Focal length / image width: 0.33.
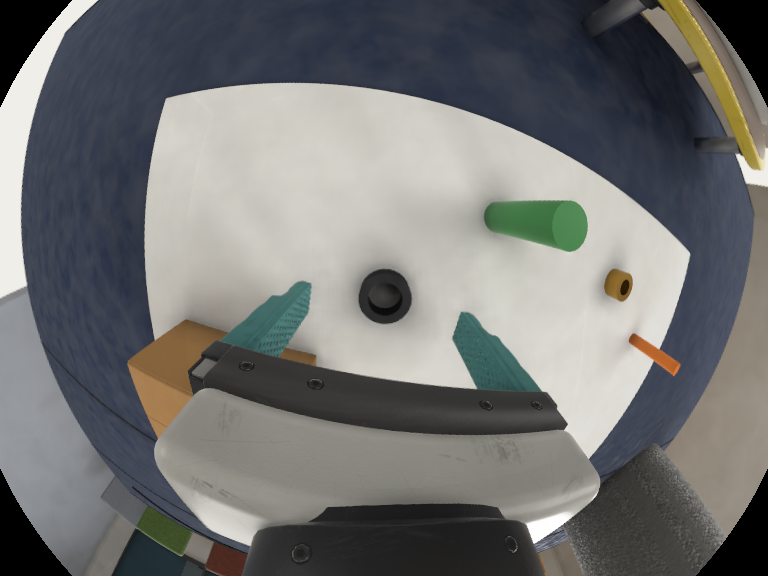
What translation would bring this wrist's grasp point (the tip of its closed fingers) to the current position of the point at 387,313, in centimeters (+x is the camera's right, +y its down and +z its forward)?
(0.2, 0.2, 1.2)

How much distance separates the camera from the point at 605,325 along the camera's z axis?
0.22 meters

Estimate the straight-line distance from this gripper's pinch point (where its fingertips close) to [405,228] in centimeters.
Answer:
6.5

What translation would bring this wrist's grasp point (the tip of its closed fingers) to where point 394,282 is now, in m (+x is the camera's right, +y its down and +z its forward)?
(0.007, -0.022, 0.001)

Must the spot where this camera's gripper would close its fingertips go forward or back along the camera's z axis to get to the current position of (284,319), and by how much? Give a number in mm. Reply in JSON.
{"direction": "back", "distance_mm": 59}

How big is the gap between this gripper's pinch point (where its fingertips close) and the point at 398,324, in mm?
33

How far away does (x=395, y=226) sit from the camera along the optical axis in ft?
0.62

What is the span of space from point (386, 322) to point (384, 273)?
39 millimetres

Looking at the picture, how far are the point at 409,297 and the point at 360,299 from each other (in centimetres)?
3.6

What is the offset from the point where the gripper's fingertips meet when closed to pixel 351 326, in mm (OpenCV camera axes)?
(-28, 15, 28)

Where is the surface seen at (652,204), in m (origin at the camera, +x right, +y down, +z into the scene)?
(0.334, -0.104, 0.179)

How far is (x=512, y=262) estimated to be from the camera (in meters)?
0.20

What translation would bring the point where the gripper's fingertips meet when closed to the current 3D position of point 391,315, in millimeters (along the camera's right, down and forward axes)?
(5, 3, 8)

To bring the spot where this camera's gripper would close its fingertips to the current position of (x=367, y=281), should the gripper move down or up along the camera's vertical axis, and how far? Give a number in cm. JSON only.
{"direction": "up", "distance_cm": 2.3}

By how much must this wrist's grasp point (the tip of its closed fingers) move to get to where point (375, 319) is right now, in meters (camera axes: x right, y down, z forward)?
(-0.007, 0.006, 0.009)

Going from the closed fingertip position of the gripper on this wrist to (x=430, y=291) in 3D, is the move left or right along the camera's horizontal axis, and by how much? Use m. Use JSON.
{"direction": "right", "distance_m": 0.037}

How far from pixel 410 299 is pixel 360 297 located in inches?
1.46

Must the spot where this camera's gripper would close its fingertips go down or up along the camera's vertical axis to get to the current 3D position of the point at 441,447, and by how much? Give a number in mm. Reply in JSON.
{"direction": "down", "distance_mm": 19}

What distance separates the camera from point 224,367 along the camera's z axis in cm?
5.9

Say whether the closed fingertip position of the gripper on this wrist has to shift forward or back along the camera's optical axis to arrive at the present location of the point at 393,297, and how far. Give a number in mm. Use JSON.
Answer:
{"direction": "forward", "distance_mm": 21}
